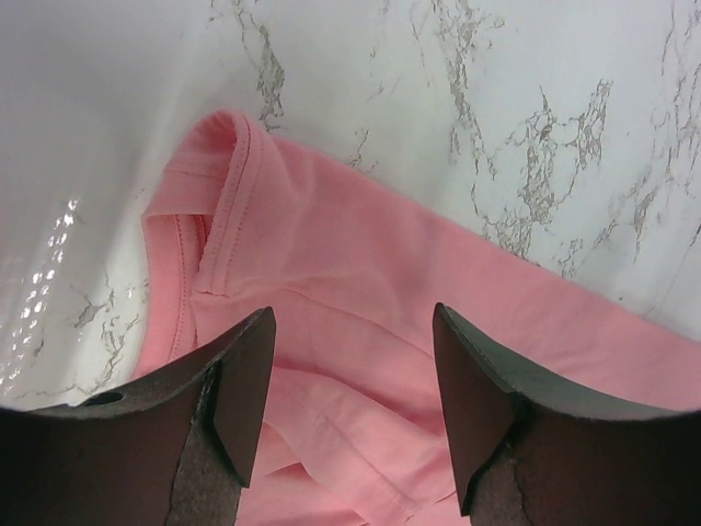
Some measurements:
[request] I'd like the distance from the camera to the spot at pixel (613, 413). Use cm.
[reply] 6.0 cm
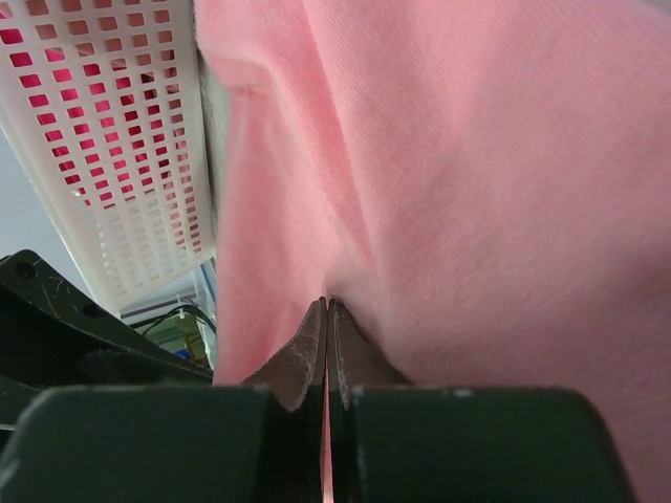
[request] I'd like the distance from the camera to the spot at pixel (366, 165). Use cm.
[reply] 9.0 cm
